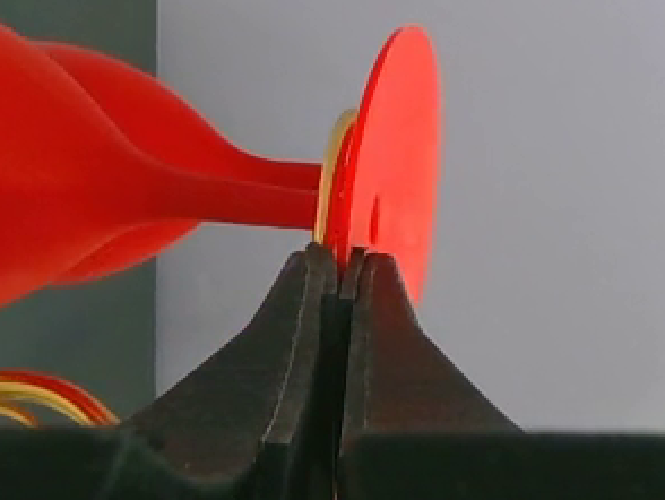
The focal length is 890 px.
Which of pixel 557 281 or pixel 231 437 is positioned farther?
pixel 557 281

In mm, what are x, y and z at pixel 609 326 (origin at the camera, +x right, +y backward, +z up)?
(250, -797, -69)

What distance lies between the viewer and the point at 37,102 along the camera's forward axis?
0.468ft

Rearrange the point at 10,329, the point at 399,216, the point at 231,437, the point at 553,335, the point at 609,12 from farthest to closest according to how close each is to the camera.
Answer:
the point at 553,335 → the point at 609,12 → the point at 10,329 → the point at 399,216 → the point at 231,437

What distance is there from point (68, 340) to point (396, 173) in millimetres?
573

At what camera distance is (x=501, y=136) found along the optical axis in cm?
79.5

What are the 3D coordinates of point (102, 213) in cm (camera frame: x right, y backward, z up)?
(-3.7, -14.6, 0.6)

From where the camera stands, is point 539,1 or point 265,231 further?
point 265,231

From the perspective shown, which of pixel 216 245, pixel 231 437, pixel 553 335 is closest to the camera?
pixel 231 437

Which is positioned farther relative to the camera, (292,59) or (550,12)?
(292,59)

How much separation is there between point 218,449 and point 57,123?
3.45 inches

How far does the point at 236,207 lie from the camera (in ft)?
0.490

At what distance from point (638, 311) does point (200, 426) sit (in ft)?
2.515

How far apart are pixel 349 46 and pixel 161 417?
2.494 ft

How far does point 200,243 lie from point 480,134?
288mm

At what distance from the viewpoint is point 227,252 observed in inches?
34.06

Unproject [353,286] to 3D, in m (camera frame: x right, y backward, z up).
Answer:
(0.003, -0.125, -0.005)

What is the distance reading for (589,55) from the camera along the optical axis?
76.6cm

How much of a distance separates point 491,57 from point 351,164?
680 millimetres

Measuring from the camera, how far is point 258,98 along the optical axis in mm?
840

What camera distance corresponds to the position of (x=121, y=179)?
0.481 feet

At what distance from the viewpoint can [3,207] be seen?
0.463 feet

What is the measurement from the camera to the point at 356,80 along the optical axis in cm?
81.8
